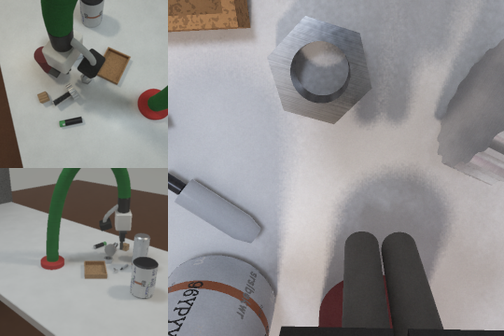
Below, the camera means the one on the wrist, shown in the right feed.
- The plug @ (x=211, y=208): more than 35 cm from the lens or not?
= No
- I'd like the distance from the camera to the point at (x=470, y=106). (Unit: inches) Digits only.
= 4.7
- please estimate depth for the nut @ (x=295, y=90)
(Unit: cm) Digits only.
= 12.0
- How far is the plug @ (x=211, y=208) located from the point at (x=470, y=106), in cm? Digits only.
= 10.8
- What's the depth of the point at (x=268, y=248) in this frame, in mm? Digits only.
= 163
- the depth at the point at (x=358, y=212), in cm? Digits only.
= 15.6
